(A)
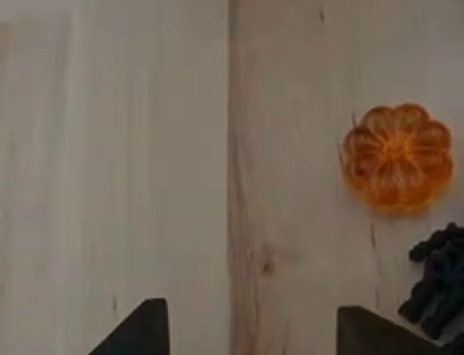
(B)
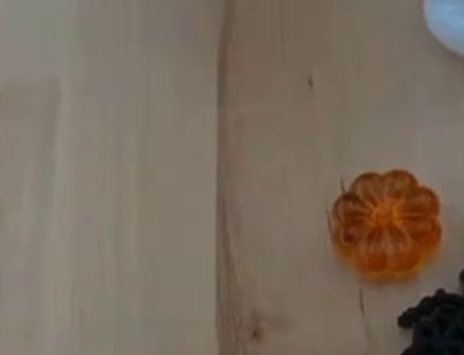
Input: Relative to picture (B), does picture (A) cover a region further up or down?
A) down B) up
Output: A
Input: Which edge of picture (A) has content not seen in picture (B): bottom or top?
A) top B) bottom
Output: B
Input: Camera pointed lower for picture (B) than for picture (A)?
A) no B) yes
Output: A
